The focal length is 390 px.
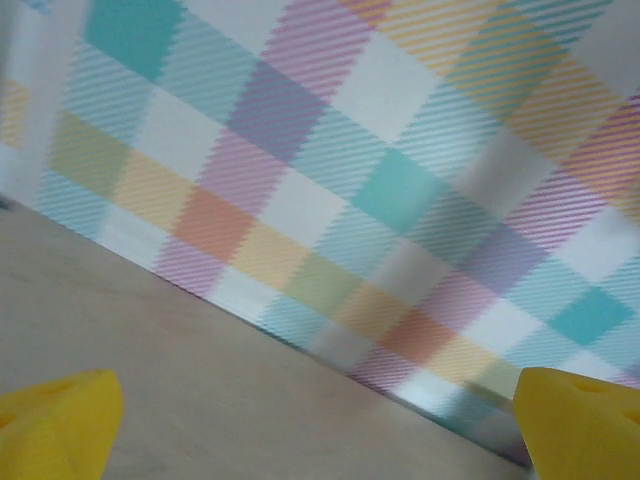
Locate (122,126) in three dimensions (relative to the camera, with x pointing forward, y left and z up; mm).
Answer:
(475, 233, 140)

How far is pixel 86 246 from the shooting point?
0.53m

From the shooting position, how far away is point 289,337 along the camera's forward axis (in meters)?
0.63

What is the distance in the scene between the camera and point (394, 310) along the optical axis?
0.59 m

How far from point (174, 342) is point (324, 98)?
0.35m

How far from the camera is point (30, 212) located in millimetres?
519

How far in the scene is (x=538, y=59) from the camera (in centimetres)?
40.4

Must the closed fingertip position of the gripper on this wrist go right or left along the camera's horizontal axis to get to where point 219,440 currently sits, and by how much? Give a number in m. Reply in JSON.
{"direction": "left", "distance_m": 0.106}

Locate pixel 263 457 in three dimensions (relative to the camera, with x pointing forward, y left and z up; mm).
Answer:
(445, 58, -247)

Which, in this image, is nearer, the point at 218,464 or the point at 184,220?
the point at 218,464

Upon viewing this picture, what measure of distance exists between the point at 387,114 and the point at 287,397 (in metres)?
0.38

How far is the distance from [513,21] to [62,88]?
0.50m

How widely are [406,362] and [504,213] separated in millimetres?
288

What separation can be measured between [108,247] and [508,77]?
1.835ft

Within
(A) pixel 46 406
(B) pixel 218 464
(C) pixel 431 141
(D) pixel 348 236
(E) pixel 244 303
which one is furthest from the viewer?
(E) pixel 244 303

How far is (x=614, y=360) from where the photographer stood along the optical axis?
61.0 cm

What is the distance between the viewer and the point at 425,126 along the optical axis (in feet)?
1.47

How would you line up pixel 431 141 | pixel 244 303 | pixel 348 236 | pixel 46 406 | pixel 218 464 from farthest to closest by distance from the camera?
pixel 244 303
pixel 348 236
pixel 431 141
pixel 218 464
pixel 46 406

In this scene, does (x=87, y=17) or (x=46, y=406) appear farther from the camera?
(x=87, y=17)

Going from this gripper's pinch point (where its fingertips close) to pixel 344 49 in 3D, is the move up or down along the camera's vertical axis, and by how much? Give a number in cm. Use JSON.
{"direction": "up", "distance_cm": 23.8}

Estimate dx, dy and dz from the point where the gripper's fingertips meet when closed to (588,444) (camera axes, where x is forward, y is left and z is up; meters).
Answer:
(-0.023, -0.049, -0.002)

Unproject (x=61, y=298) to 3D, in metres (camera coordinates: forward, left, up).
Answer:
(0.453, 0.295, -0.067)

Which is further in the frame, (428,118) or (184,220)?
(184,220)

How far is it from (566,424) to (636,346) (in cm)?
69.2

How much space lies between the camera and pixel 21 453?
2.49 inches

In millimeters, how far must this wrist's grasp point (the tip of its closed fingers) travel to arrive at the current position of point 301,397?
479

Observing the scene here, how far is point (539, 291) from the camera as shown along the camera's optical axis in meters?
0.55
